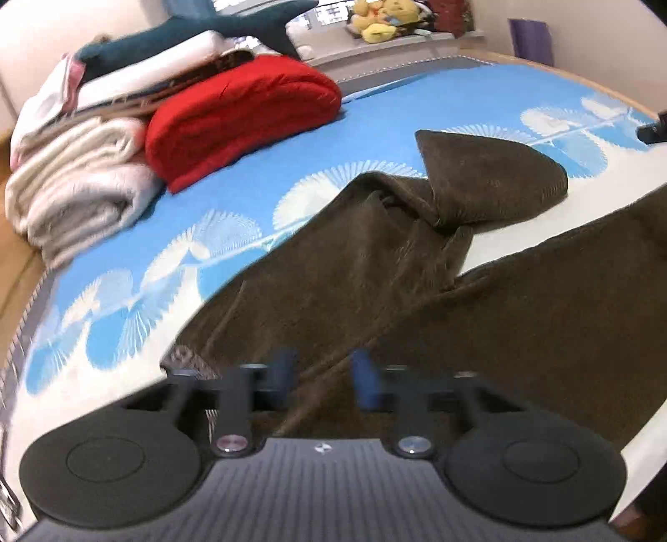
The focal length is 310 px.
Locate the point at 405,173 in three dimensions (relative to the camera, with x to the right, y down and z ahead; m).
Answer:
(0.142, -0.190, 0.520)

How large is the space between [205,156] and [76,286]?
0.521 m

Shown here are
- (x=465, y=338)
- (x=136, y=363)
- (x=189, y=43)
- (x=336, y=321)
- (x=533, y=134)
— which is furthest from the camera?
(x=189, y=43)

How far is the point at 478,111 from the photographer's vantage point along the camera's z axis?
2.068ft

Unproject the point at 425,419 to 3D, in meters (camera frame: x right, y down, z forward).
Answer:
(0.025, 0.035, 0.070)

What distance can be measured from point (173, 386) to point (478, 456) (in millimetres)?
86

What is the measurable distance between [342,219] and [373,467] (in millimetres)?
415

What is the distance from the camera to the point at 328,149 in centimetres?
67.6

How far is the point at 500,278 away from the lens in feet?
0.949

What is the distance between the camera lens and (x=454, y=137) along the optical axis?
45.8 cm

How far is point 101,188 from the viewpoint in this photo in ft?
2.138

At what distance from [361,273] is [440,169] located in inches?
7.96

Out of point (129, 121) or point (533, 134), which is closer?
point (533, 134)

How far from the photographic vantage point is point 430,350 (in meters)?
0.271

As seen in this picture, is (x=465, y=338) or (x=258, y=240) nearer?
(x=465, y=338)

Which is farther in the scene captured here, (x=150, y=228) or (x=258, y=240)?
(x=150, y=228)

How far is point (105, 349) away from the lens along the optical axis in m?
0.435

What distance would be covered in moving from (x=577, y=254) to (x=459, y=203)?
17.3 cm

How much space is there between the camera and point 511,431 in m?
0.058

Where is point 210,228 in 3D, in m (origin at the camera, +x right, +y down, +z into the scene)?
(-0.231, -0.102, 0.583)

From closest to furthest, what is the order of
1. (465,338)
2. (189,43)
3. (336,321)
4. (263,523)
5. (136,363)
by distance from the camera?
(263,523) < (465,338) < (336,321) < (136,363) < (189,43)

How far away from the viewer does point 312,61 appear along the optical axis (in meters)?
1.070

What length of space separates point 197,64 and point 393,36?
0.927 metres
